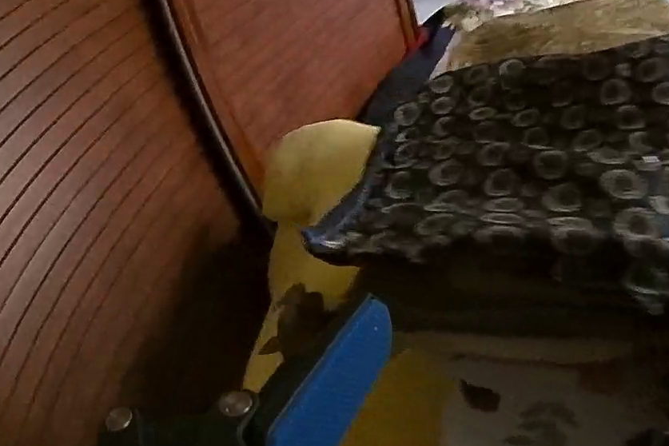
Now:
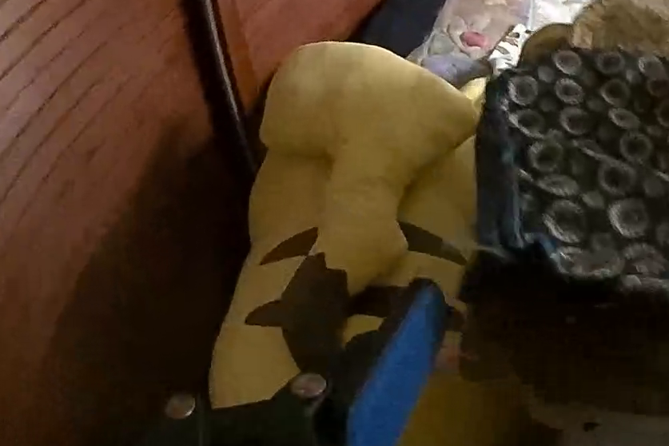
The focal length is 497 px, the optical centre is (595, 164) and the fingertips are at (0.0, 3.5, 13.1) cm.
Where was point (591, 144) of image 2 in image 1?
[448, 138]
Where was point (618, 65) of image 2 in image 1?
[481, 74]
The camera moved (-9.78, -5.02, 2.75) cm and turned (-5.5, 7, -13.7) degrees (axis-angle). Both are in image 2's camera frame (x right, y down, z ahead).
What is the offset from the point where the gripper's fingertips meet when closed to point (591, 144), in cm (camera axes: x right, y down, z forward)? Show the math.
Same point in image 1: (448, 138)
Lens distortion: small
Corrected for the turn = (448, 138) rotated by (5.5, -7, 13.7) degrees = (394, 44)
Shift in x = 394 − 591 = -197 px
Pixels from centre = 394 − 595 = -201 px
Depth = (focal length × move right − pixels from centre × move ahead) ÷ shift = (497 × (-9.78) − (-201) × 2.75) ÷ (-197) = (-4860.66 − (-552.75)) ÷ (-197) = -4307.91 ÷ (-197) = 21.9 cm
Right of the camera = (x − centre x) × depth ÷ focal length = (591 − 595) × 21.9 ÷ 497 = -0.2 cm
Down from the camera = (y − centre y) × depth ÷ focal length = (144 − 164) × 21.9 ÷ 497 = -0.9 cm
From the fingertips = (right, down, depth) − fingertips = (-0.2, -0.9, 21.9) − (0.0, 3.5, 13.1) = (-0.2, -4.4, 8.8) cm
If I closed now, would that point be between the fingertips? no
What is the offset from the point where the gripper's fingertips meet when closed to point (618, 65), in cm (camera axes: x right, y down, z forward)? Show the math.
Same point in image 1: (481, 74)
Lens distortion: small
Corrected for the turn = (481, 74) rotated by (5.5, -7, 13.7) degrees = (444, -14)
Shift in x = 444 − 618 = -174 px
Pixels from centre = 444 − 595 = -151 px
Depth = (focal length × move right − pixels from centre × move ahead) ÷ shift = (497 × (-9.78) − (-151) × 2.75) ÷ (-174) = (-4860.66 − (-415.25)) ÷ (-174) = -4445.41 ÷ (-174) = 25.5 cm
Right of the camera = (x − centre x) × depth ÷ focal length = (618 − 595) × 25.5 ÷ 497 = 1.2 cm
Down from the camera = (y − centre y) × depth ÷ focal length = (65 − 164) × 25.5 ÷ 497 = -5.1 cm
From the fingertips = (right, down, depth) − fingertips = (1.2, -5.1, 25.5) − (0.0, 3.5, 13.1) = (1.2, -8.6, 12.4) cm
If I closed now, would that point be between the fingertips? no
